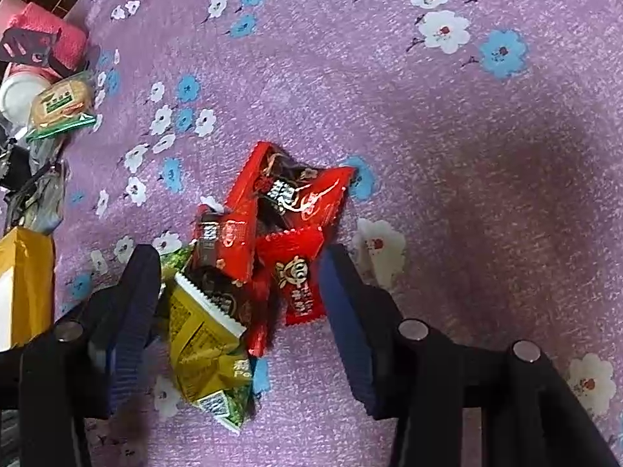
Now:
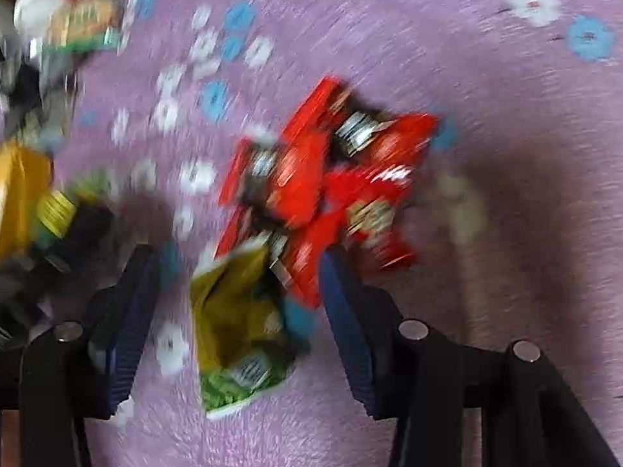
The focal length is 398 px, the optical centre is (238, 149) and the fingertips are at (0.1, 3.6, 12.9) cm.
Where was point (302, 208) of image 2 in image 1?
[243, 268]
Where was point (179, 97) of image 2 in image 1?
[144, 173]
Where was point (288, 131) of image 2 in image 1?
[231, 199]
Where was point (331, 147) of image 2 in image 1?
[263, 210]
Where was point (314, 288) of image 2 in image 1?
[260, 337]
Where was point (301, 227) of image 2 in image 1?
[243, 286]
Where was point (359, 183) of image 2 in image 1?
[288, 240]
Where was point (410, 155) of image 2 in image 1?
[332, 208]
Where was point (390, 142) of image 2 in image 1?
[314, 198]
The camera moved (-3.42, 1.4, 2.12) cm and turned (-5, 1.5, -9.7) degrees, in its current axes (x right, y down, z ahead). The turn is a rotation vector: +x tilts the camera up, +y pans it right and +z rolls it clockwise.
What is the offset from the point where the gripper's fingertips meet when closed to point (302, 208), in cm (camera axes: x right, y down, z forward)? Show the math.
Same point in image 1: (243, 268)
Lens distortion: small
Corrected for the turn = (243, 268) rotated by (5, -1.5, 9.7) degrees = (216, 230)
Disparity in x = 216 - 302 = -86 px
Pixels from centre = 216 - 238 = -22 px
Depth = (focal length · move right - pixels from centre · move ahead) / disparity = (398 · (-3.42) - (-22) · 2.12) / (-86) = (-1361.16 - (-46.64)) / (-86) = -1314.52 / (-86) = 15.3 cm
Right of the camera = (x - centre x) · depth / focal length = (302 - 238) · 15.3 / 398 = 2.5 cm
Down from the camera = (y - centre y) · depth / focal length = (208 - 149) · 15.3 / 398 = 2.3 cm
From the fingertips = (right, down, depth) - fingertips = (2.5, 2.3, 15.3) - (0.1, 3.6, 12.9) = (2.4, -1.3, 2.4) cm
Between the fingers? no
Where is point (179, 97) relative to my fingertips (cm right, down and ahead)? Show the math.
Same point in image 1: (144, 173)
Lens distortion: small
Corrected for the turn = (144, 173) rotated by (5, -1.5, 9.7) degrees = (133, 121)
Disparity in x = 133 - 179 = -46 px
Pixels from centre = 133 - 238 = -105 px
Depth = (focal length · move right - pixels from centre · move ahead) / disparity = (398 · (-3.42) - (-105) · 2.12) / (-46) = (-1361.16 - (-222.6)) / (-46) = -1138.56 / (-46) = 24.8 cm
Right of the camera = (x - centre x) · depth / focal length = (179 - 238) · 24.8 / 398 = -3.7 cm
Down from the camera = (y - centre y) · depth / focal length = (97 - 149) · 24.8 / 398 = -3.2 cm
From the fingertips = (right, down, depth) - fingertips = (-3.7, -3.2, 24.8) - (0.1, 3.6, 12.9) = (-3.8, -6.8, 11.9) cm
Between the fingers? no
